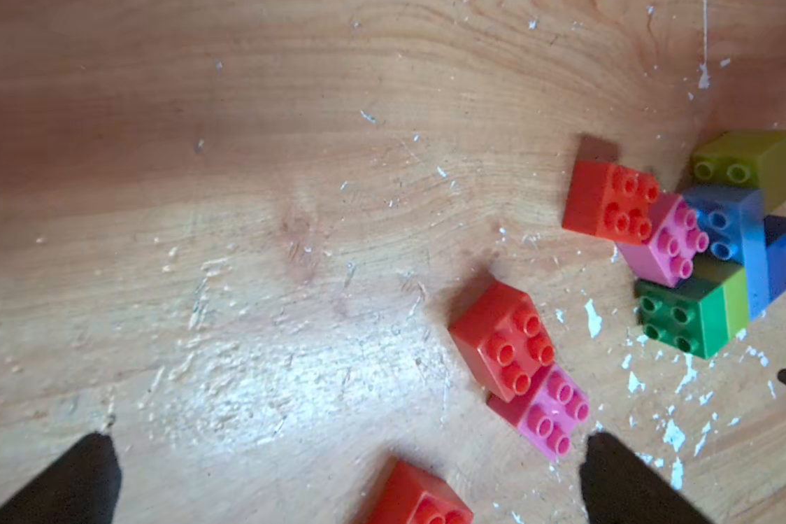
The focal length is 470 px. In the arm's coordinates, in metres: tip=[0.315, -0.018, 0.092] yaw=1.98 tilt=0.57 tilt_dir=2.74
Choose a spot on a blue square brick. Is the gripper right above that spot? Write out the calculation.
Blue square brick: pixel (727, 208)
Where the gripper would land: (252, 330)
Gap right in the image ≈ 0.237 m
Gap up in the image ≈ 0.030 m
Image right, in the arm's axes = (cos(yaw), sin(yaw)) = (cos(1.98), sin(1.98)) = (-0.398, 0.917)
Image up, in the arm's axes = (-sin(yaw), cos(yaw)) = (-0.917, -0.398)
Move = gap right × image right + gap up × image up = 0.237 × (-0.398, 0.917) + 0.030 × (-0.917, -0.398) = (-0.122, 0.205) m
Target = tip + move = (0.315, -0.018) + (-0.122, 0.205) = (0.193, 0.187) m
Distance to move = √((-0.122)² + 0.205²) = 0.239 m
Lined up (within 0.02 m)? 0.239 ≥ 0.02, so no
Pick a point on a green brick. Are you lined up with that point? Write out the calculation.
Green brick: pixel (746, 159)
Where the gripper would land: (252, 330)
Gap right in the image ≈ 0.252 m
Gap up in the image ≈ 0.054 m
Image right, in the arm's axes = (cos(yaw), sin(yaw)) = (cos(1.98), sin(1.98)) = (-0.398, 0.917)
Image up, in the arm's axes = (-sin(yaw), cos(yaw)) = (-0.917, -0.398)
Move = gap right × image right + gap up × image up = 0.252 × (-0.398, 0.917) + 0.054 × (-0.917, -0.398) = (-0.150, 0.210) m
Target = tip + move = (0.315, -0.018) + (-0.150, 0.210) = (0.165, 0.192) m
Distance to move = √((-0.150)² + 0.210²) = 0.258 m
Lined up (within 0.02 m)? 0.258 ≥ 0.02, so no
